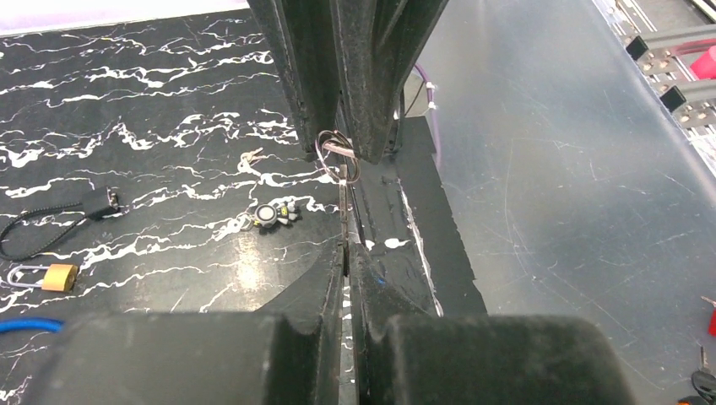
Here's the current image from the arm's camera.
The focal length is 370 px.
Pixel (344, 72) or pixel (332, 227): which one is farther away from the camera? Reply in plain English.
The more distant is pixel (332, 227).
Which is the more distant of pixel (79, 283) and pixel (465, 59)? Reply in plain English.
Pixel (465, 59), it's more distant.
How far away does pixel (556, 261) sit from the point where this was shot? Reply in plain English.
Estimated at 0.448 metres.
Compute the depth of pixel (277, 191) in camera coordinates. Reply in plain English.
Depth: 0.473 metres.
